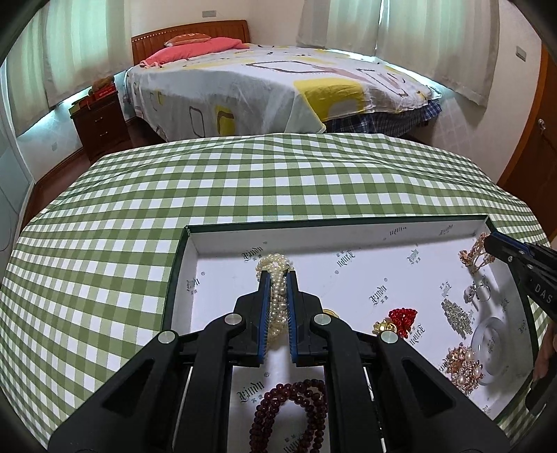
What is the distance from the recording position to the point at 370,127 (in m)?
0.501

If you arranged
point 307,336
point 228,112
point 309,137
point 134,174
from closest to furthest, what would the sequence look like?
point 307,336
point 134,174
point 309,137
point 228,112

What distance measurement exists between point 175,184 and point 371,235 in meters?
0.219

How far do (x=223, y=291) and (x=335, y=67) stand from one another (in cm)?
76.8

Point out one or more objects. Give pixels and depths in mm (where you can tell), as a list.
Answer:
- gold brooch (465,369)
- dark red bead bracelet (296,415)
- tray (348,228): 163 mm
- red knot charm (403,317): 127 mm
- clear bangle (494,348)
- green checked tablecloth (139,227): 192 mm

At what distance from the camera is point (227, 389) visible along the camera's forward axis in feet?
0.153

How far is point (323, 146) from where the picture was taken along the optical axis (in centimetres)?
31.9

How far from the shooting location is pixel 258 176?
0.245m

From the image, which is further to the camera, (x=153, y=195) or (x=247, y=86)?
(x=247, y=86)

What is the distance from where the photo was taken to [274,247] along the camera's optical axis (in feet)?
0.563

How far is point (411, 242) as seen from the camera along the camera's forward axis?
183 mm

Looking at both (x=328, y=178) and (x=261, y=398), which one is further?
(x=328, y=178)

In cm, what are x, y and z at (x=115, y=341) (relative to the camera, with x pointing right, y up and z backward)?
(-13.2, -9.4, -11.6)

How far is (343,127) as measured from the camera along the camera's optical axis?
43.8 cm

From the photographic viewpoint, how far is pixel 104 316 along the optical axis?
0.127 metres

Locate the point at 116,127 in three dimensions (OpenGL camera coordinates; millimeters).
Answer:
(-1396, 832, -1300)

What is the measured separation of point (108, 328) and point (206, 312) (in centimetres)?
9.5

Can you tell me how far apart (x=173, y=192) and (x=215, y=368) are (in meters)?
0.218
